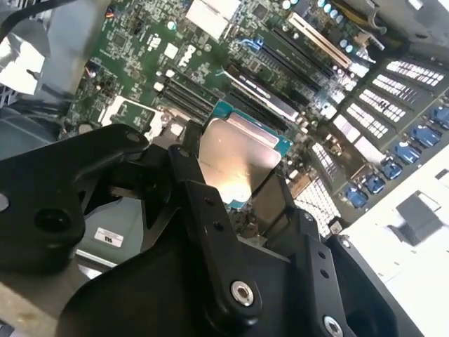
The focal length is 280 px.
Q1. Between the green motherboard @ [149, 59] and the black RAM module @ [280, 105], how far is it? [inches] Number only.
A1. 6.3

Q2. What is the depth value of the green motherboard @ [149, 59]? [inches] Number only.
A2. 12.5

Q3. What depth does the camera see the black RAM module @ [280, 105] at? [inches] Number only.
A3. 10.9

